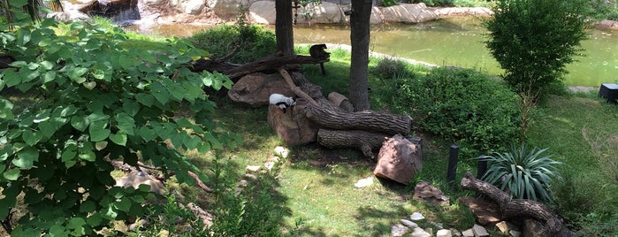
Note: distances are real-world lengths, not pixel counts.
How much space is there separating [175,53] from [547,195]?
4135 millimetres

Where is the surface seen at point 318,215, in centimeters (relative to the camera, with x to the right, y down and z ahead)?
(10, 98, 509)

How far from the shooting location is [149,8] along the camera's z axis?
730 inches

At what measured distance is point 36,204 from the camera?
2.58 m

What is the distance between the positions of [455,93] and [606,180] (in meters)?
3.00

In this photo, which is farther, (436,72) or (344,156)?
(436,72)

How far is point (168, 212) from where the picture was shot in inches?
101

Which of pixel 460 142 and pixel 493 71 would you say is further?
pixel 493 71

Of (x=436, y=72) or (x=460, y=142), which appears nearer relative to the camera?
(x=460, y=142)

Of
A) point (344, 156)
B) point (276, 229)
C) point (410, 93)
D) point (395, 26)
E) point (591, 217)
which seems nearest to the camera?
point (276, 229)

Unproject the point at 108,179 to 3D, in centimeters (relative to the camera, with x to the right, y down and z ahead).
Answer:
(-106, 32, 266)

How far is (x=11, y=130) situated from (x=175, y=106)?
0.90m

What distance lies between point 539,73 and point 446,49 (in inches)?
264

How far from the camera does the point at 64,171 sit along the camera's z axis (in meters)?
2.63

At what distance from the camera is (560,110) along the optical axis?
28.2 ft

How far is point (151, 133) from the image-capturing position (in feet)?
7.66

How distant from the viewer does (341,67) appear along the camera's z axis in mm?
9562

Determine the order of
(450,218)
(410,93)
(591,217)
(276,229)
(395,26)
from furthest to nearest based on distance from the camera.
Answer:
1. (395,26)
2. (410,93)
3. (450,218)
4. (591,217)
5. (276,229)

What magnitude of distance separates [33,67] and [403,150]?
429cm

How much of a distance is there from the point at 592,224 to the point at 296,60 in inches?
184

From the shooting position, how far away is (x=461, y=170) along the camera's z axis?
6.33m

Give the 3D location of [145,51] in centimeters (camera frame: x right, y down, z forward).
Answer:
(-84, -34, 258)

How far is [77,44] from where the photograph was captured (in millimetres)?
2619
